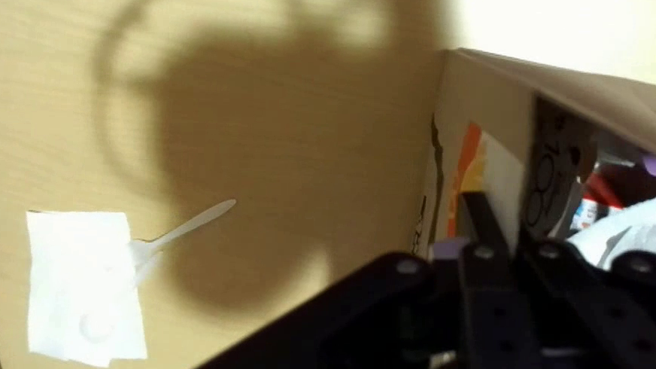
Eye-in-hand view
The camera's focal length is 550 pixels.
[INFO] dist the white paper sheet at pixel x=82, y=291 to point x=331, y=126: 32.0 cm
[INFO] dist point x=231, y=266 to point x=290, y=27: 24.6 cm
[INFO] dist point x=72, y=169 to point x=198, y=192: 12.4 cm
